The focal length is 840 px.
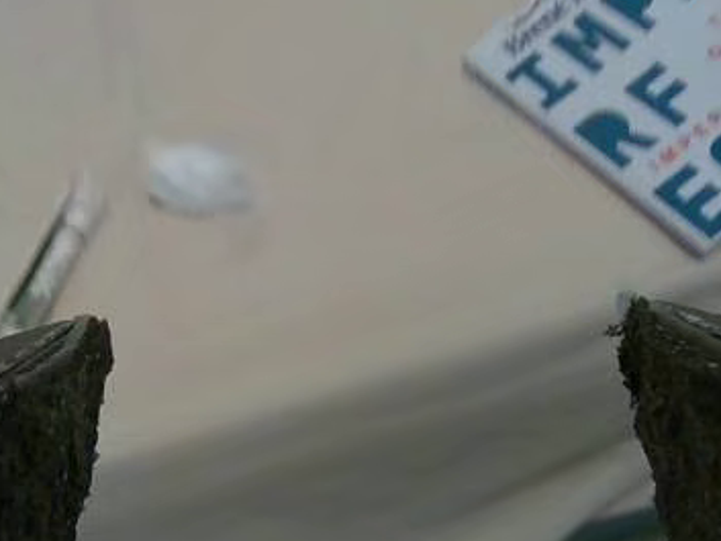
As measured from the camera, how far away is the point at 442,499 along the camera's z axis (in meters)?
0.56

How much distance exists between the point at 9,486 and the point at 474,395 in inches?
16.40

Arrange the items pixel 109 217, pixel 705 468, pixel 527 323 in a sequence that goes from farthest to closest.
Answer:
pixel 109 217, pixel 527 323, pixel 705 468

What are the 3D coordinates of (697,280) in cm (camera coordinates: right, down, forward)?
(17.3, 0.5, 44.7)

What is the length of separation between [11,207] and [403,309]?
0.945 ft

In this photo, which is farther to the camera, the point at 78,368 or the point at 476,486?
the point at 476,486

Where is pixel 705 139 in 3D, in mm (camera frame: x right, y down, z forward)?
(184, -70, 464)

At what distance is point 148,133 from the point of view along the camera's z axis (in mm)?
571

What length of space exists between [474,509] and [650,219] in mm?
235

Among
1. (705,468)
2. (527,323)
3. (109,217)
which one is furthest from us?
(109,217)

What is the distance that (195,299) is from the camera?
0.49 meters

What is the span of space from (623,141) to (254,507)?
0.31m

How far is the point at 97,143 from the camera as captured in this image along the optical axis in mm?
575

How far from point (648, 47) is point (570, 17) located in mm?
54

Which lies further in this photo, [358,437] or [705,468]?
[358,437]

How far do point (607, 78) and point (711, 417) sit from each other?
44.7cm

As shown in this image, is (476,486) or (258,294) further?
(476,486)

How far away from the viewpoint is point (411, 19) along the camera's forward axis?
579 mm

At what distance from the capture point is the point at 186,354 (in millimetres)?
472

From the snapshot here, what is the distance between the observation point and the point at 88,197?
1.791ft

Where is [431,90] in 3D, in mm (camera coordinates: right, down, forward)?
(45, -114, 538)

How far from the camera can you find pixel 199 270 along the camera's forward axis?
1.639 ft

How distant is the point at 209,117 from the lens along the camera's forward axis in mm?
567
